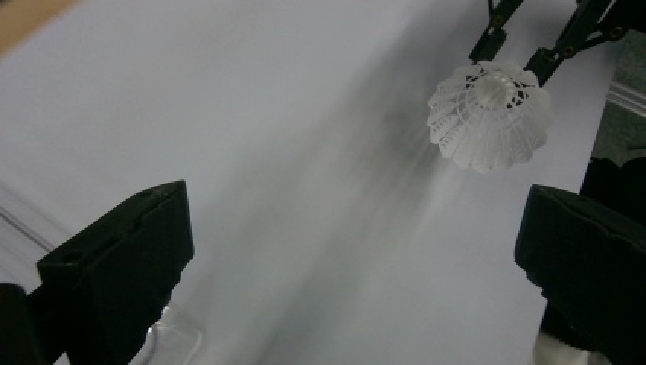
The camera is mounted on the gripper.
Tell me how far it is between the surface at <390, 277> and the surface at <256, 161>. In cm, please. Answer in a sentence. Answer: The vector from the surface at <390, 277> to the surface at <256, 161> has a length of 13.7 cm.
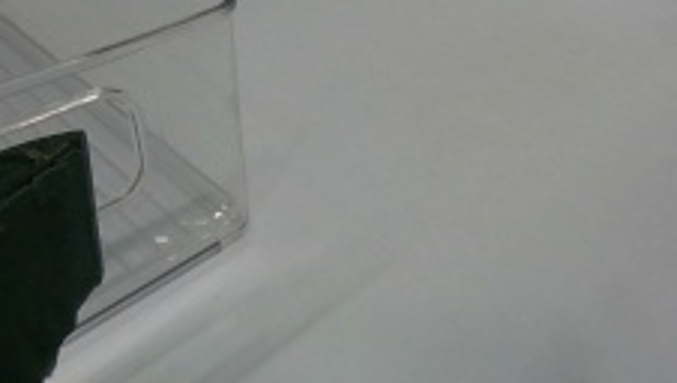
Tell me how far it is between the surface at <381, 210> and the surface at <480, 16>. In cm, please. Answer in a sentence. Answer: The vector from the surface at <381, 210> to the surface at <480, 16> has a length of 16.1 cm.
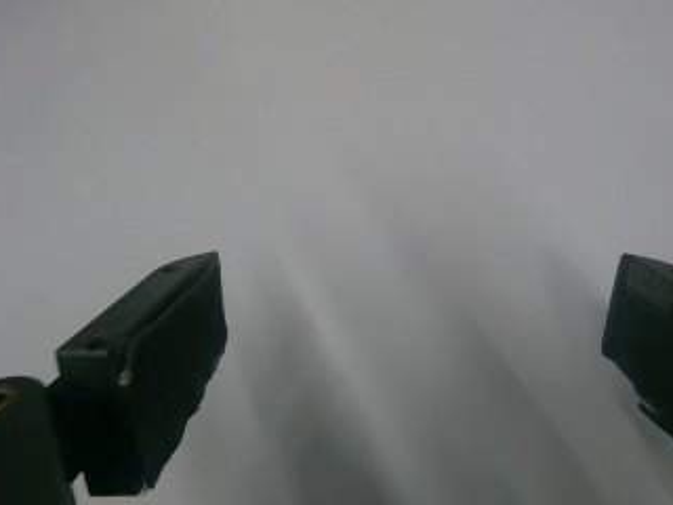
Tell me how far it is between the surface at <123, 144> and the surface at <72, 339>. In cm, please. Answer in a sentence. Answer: The vector from the surface at <123, 144> to the surface at <72, 339> has a length of 13.1 cm.
